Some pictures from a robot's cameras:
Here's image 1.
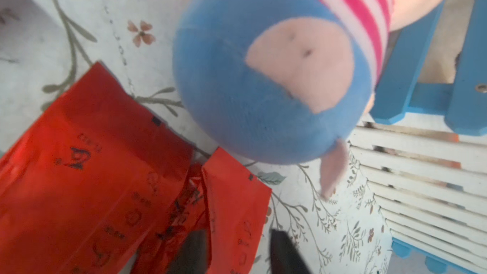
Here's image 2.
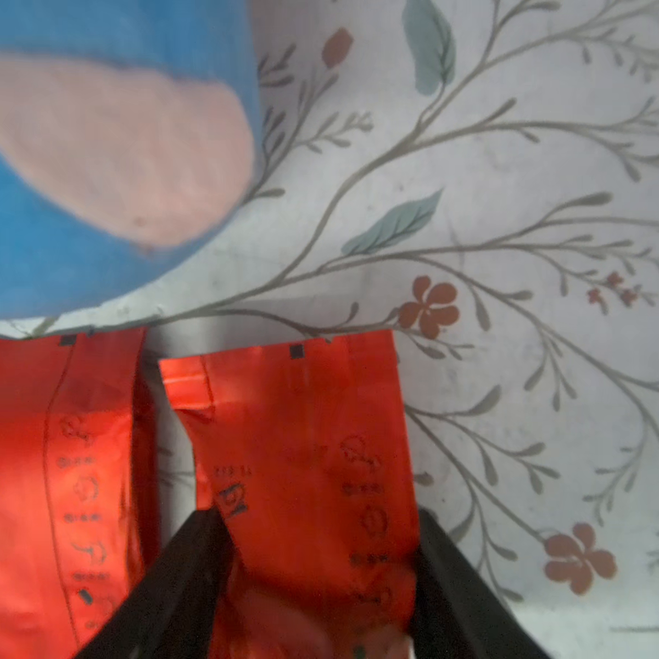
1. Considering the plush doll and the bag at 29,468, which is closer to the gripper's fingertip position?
the bag
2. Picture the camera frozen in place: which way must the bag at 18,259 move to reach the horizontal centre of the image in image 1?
right
